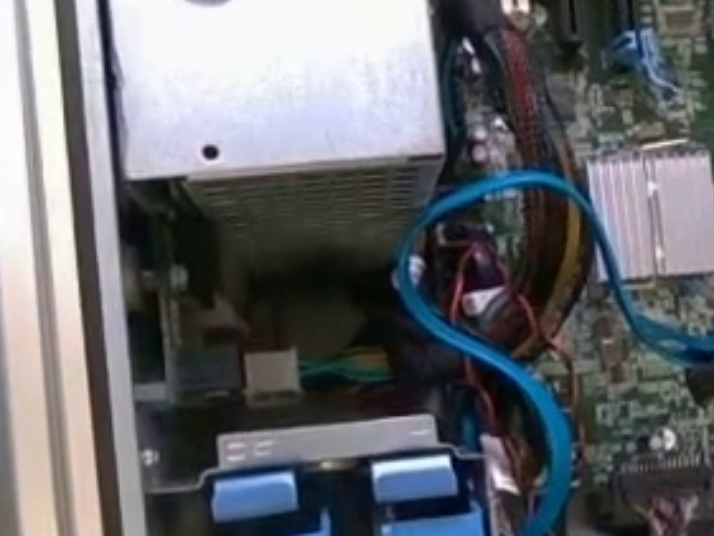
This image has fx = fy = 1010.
depth of the spot at (148, 463)
(Unit: centimetres) Number only.
Answer:
19.8
Between the spot at (296, 153) and the spot at (672, 481), how much farther out is the latter in centimetres? Number only.
Answer:
13.0
How far does the camera sit from the spot at (679, 128) in centimetres? Number only.
Answer:
35.2
Along the viewing direction, how far away is the spot at (656, 227) in centimetres? Number only.
Answer:
34.0
